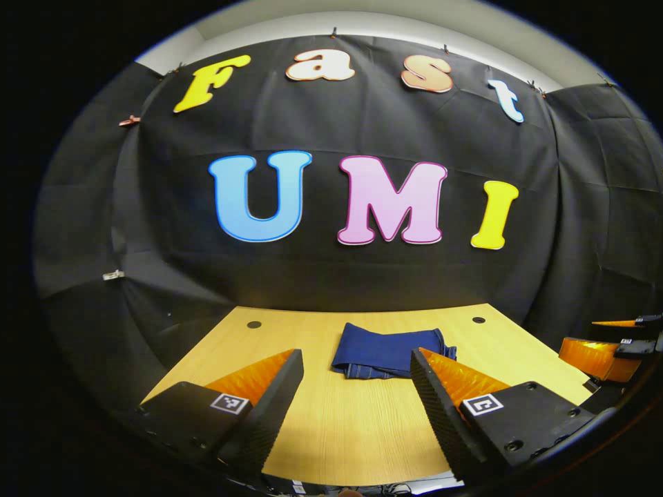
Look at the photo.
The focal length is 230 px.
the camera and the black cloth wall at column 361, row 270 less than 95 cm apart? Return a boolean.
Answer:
True
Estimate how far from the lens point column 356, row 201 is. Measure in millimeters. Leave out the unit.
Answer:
586
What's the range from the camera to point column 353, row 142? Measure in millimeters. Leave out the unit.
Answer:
531
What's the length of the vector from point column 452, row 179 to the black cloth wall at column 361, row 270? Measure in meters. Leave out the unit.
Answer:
0.430
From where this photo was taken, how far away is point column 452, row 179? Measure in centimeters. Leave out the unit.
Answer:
56.8
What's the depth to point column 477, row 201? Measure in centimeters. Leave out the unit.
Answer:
57.6
